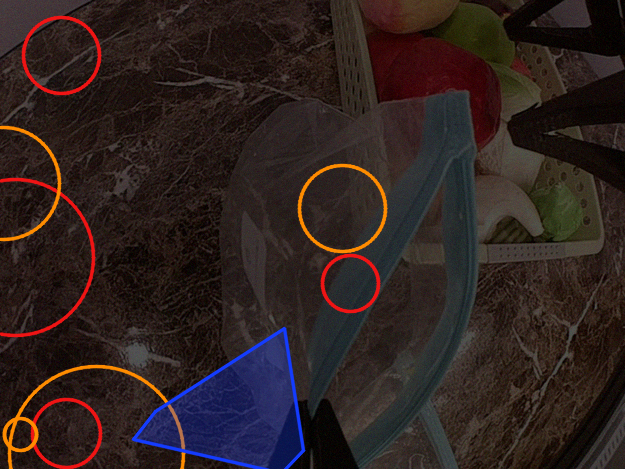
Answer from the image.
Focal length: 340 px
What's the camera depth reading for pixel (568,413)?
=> about 250 mm
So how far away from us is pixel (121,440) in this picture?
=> about 192 mm
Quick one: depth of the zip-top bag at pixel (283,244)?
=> about 240 mm
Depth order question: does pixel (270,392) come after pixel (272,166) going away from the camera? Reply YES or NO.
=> NO
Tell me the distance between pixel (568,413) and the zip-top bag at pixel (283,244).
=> about 358 mm
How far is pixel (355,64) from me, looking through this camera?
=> about 215 mm
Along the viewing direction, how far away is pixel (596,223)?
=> about 203 mm
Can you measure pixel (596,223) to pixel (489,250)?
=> about 137 mm
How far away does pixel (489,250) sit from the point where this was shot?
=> about 174 mm
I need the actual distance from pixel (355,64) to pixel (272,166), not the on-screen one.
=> about 98 mm
